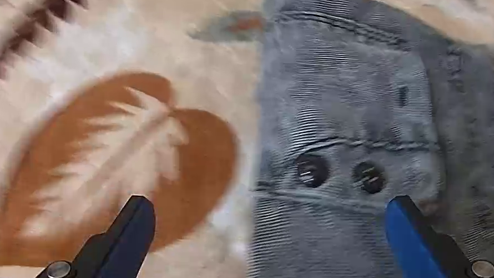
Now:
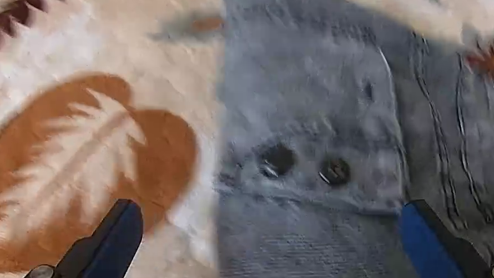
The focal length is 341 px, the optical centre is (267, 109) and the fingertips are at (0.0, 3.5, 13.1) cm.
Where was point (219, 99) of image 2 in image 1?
[259, 102]
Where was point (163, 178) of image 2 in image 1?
[205, 178]
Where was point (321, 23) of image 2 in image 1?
[357, 27]
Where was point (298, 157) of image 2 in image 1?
[332, 162]
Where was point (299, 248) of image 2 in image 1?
[331, 254]
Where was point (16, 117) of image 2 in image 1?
[58, 113]
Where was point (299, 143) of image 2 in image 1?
[334, 148]
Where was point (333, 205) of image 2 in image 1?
[366, 212]
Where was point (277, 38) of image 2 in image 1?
[315, 41]
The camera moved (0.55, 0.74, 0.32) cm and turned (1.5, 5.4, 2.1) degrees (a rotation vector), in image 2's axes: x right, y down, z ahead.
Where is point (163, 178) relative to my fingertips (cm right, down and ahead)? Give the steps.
In image 1: (205, 178)
Lens distortion: small
Corrected for the turn = (205, 178) rotated by (-1.5, -5.4, -2.1) degrees = (173, 192)
Parallax in y = 192 - 178 = 14 px
Pixels from centre = 192 - 109 = 83 px
Depth = (focal length * move down - pixels from centre * move ahead) / parallax = (341 * 0.74 - 83 * 0.32) / 14 = (252.34 - 26.56) / 14 = 225.78 / 14 = 16.1 cm
Right of the camera ≈ -5.2 cm
Down from the camera ≈ 3.4 cm
Offset = (right, down, depth) - fingertips = (-5.2, 3.4, 16.1) - (0.0, 3.5, 13.1) = (-5.2, -0.1, 3.0) cm
If I closed now, would that point be between the fingertips? no
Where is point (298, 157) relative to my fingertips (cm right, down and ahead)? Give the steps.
In image 1: (332, 162)
Lens distortion: too large to triangulate
Depth by eye ≈ 13.9 cm
Right of the camera = (x - centre x) * depth / focal length = (298 - 267) * 13.9 / 341 = 1.3 cm
Down from the camera = (y - centre y) * depth / focal length = (157 - 109) * 13.9 / 341 = 2.0 cm
Offset = (right, down, depth) - fingertips = (1.3, 2.0, 13.9) - (0.0, 3.5, 13.1) = (1.3, -1.5, 0.8) cm
If I closed now, would that point be between the fingertips? maybe
